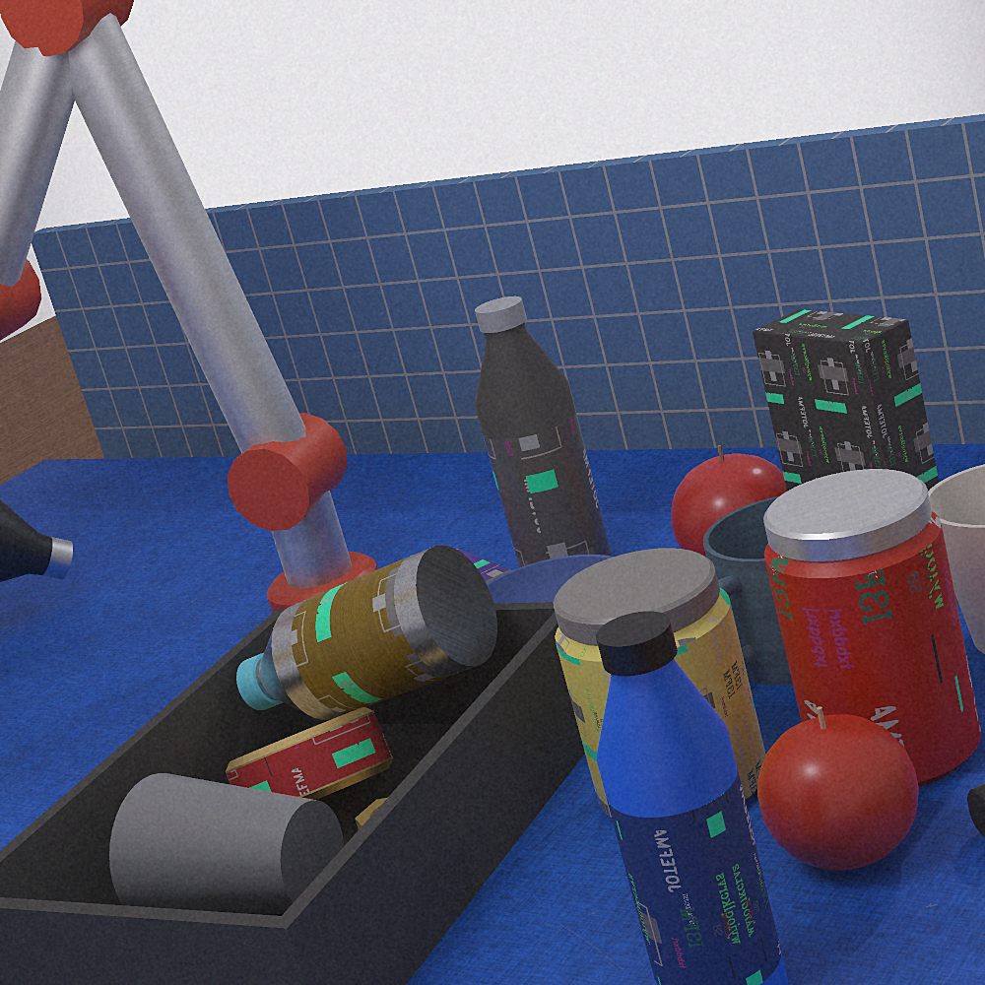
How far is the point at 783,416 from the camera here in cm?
115.8

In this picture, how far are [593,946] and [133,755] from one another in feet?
0.928

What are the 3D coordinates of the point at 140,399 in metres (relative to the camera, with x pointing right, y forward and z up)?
(-0.339, 1.901, 0.090)

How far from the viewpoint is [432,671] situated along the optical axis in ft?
3.354

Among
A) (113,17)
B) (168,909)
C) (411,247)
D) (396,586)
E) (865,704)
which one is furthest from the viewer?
(411,247)

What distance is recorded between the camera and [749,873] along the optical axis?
0.796 m

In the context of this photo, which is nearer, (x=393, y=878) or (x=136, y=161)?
(x=393, y=878)

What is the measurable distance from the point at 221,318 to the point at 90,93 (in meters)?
0.158

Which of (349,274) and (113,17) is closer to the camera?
(113,17)

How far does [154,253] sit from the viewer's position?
1235mm

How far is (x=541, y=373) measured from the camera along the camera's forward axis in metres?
1.215

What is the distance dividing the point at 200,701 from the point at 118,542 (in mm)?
539

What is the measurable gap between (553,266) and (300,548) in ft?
1.284

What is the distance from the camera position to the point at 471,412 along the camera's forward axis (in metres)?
1.676

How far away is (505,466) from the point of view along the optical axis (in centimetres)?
123.1

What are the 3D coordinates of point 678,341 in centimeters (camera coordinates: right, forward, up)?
(14.4, 152.8, 11.7)

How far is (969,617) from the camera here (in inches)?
41.19
